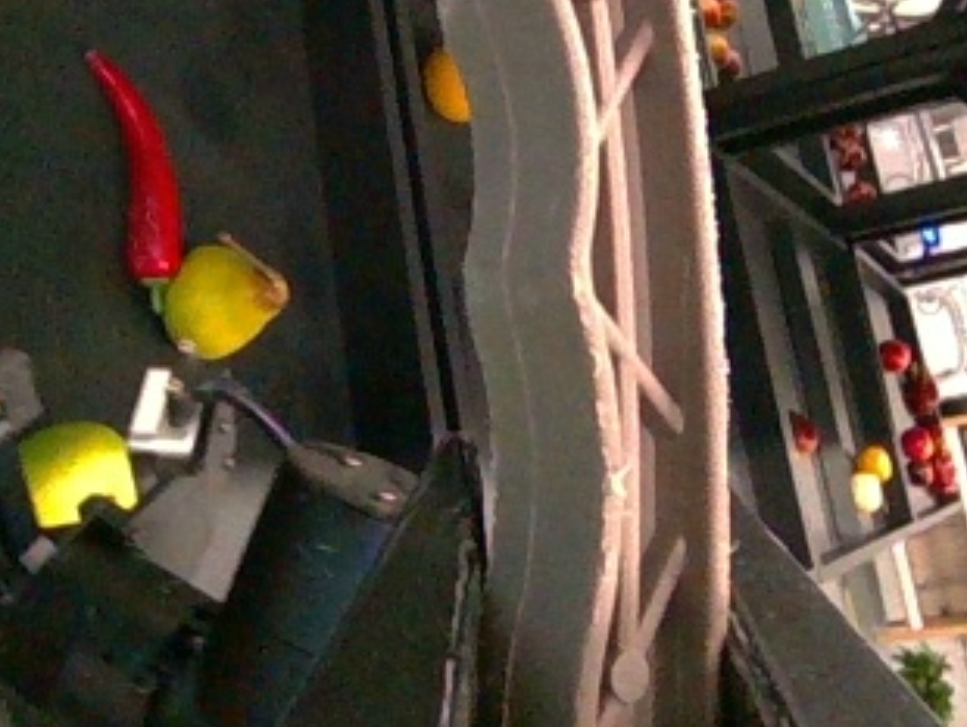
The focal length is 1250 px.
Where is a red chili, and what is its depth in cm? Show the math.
Position in the image: (154, 251)
Endpoints: (122, 73), (163, 284)
Size in the image = √((163 - 122)² + (284 - 73)²) = 215 px
Actual size ≈ 13.4 cm
Depth = focal length · actual size / size in the image = 1250 · 13.4 / 215 = 77.9 cm
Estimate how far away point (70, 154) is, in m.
0.727
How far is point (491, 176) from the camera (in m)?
0.082
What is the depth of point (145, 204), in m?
0.751
